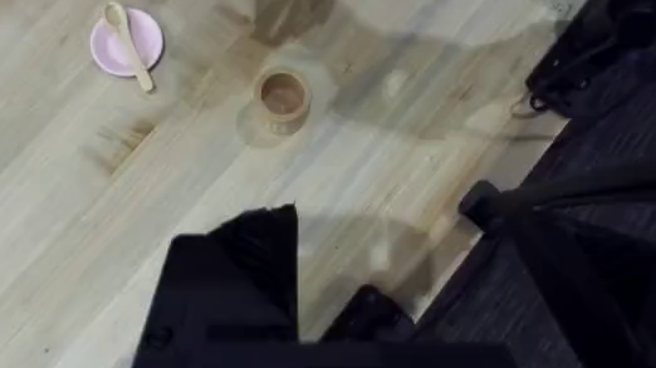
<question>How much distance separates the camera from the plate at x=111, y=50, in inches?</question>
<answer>19.6 in</answer>
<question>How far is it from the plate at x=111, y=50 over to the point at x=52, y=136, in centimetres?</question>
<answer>11.4 cm</answer>
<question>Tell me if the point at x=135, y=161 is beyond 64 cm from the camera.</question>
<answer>no</answer>
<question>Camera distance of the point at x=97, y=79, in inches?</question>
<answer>19.5 in</answer>
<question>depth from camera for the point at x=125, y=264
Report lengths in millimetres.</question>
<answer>471 mm</answer>
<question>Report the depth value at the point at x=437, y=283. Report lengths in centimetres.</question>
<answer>51.0 cm</answer>
